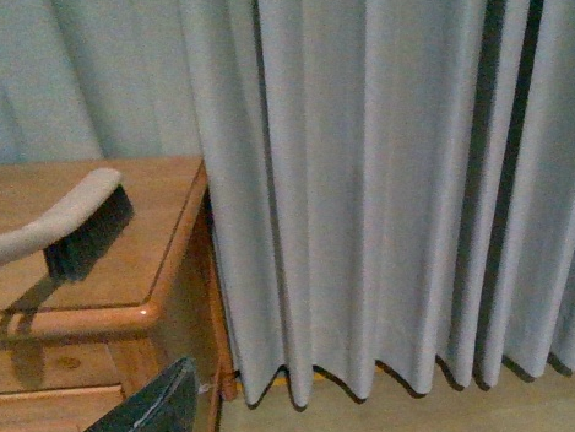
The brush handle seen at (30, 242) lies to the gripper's left.
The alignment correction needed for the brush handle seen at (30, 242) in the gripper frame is 11 inches left and 5 inches down.
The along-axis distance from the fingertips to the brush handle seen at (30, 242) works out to 11 inches.
